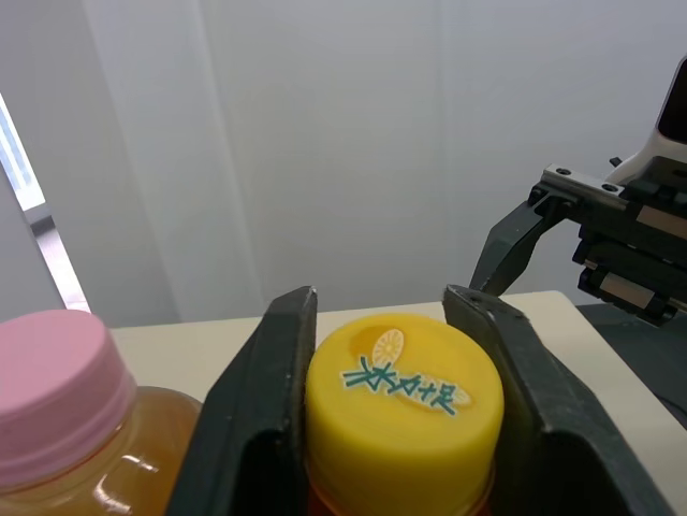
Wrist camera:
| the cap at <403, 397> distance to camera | 6 cm |
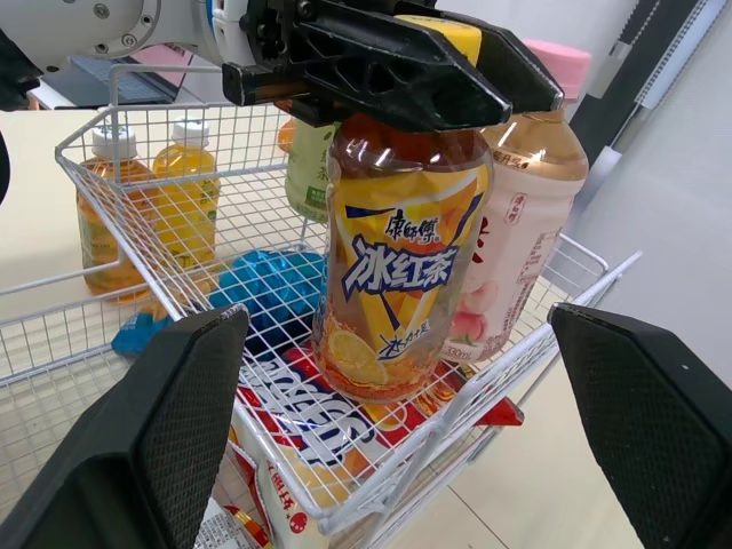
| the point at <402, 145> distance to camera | 15 cm |
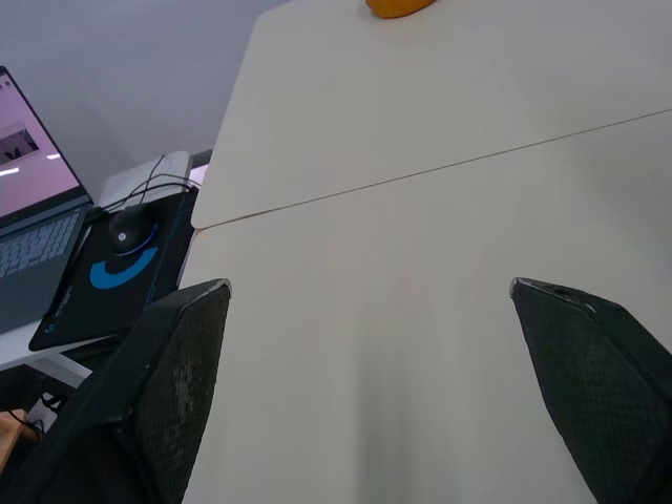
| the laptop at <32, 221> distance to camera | 69 cm |
